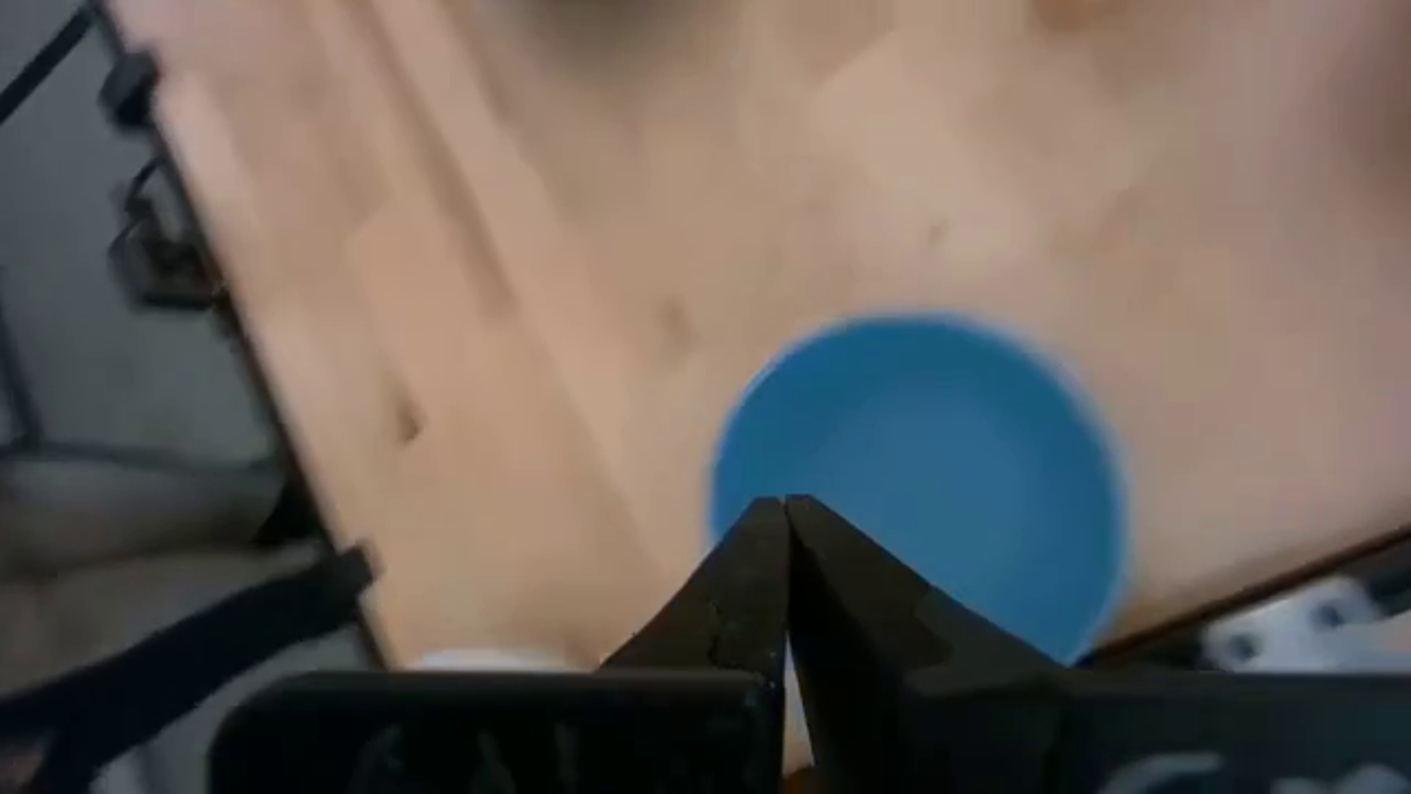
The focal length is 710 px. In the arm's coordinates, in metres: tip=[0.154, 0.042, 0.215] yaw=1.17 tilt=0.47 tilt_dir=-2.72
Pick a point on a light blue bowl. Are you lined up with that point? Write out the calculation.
Light blue bowl: pixel (909, 420)
Going straight down, the gripper lands at: (904, 423)
Gap right in the image: about 0.002 m
Gap up in the image: about 0.001 m
Image right, in the arm's axes = (cos(yaw), sin(yaw)) = (cos(1.17), sin(1.17)) = (0.390, 0.921)
Image up, in the arm's axes = (-sin(yaw), cos(yaw)) = (-0.921, 0.390)
Move = gap right * image right + gap up * image up = 0.002 * (0.390, 0.921) + 0.001 * (-0.921, 0.390) = (0.000, 0.002) m
Goal = tip + move = (0.154, 0.042) + (0.000, 0.002) = (0.154, 0.044) m
Distance to move = sqrt(0.000^2 + 0.002^2) = 0.002 m
Lined up (within 0.02 m)? 0.002 < 0.02, so yes
